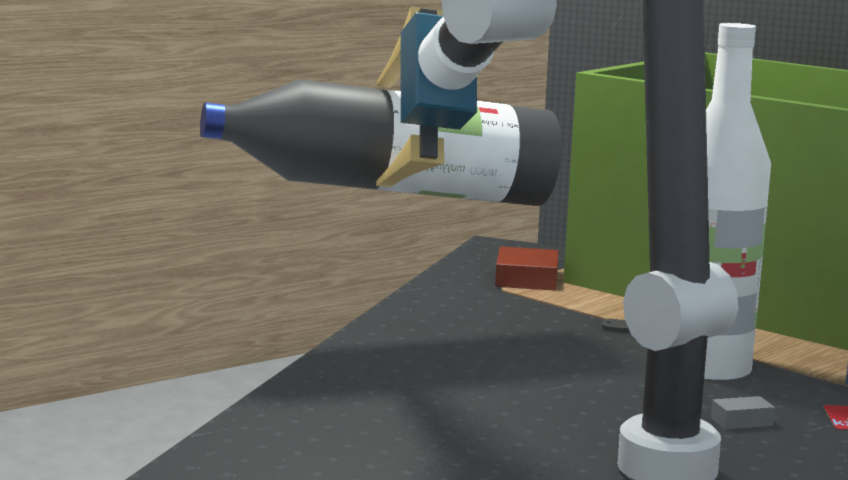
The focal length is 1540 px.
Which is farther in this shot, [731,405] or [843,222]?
[843,222]

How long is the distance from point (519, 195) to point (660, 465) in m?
0.35

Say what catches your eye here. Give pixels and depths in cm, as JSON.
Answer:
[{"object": "box", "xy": [527, 268], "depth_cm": 157.3}, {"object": "key", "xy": [615, 325], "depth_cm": 145.6}]

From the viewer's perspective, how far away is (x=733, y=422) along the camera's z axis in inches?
47.96

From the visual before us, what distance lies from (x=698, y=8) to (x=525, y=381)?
393mm

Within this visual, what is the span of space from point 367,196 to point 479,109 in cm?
292.6

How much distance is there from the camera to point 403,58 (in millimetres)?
1215

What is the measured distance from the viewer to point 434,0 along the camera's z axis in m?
4.26

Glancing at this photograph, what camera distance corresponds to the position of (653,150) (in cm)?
106.9

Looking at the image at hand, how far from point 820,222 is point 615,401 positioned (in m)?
0.29

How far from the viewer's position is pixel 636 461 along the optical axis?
43.31 inches

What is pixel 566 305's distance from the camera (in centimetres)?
152.7

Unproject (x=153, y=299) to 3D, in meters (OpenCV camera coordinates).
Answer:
(-0.691, 0.152, 3.938)

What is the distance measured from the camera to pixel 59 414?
147.68 inches

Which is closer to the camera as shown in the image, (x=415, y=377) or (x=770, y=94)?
(x=415, y=377)

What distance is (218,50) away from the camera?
3.89m

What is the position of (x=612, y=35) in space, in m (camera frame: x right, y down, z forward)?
(0.246, -0.267, 2.015)

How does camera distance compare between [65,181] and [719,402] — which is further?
[65,181]
